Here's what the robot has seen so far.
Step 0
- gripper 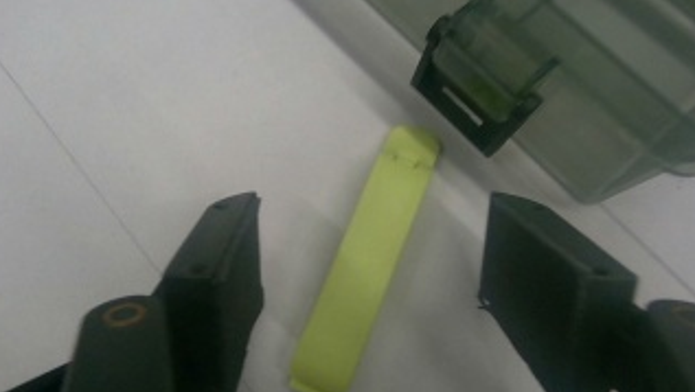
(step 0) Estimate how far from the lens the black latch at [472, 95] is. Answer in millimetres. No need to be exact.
103 millimeters.
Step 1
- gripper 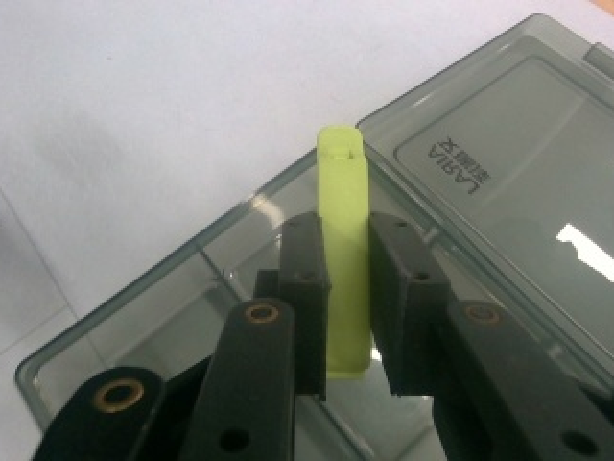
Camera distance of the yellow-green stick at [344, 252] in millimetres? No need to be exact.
96 millimeters.
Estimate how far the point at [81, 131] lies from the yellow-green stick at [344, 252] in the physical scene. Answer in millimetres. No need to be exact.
167 millimeters.
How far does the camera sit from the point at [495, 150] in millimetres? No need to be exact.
193 millimeters.
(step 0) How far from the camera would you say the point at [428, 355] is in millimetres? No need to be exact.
109 millimeters.
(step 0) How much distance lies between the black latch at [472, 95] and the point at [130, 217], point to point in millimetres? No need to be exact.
85 millimeters.
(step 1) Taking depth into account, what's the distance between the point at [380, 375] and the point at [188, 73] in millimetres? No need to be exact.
171 millimeters.
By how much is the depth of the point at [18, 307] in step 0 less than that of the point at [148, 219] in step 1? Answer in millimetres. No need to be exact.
76 millimeters.
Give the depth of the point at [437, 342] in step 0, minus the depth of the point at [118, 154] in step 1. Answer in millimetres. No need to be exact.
-86 millimeters.
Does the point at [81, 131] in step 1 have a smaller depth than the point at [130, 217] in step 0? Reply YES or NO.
NO.
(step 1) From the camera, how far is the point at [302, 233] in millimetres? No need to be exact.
94 millimeters.
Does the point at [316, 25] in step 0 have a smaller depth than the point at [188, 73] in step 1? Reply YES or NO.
YES.
